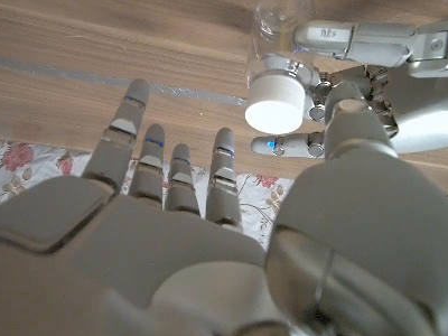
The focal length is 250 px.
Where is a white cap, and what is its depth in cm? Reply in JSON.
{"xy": [277, 96], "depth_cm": 15.0}
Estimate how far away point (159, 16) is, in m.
0.26
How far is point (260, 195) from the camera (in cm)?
61.8
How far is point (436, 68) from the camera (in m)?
0.12
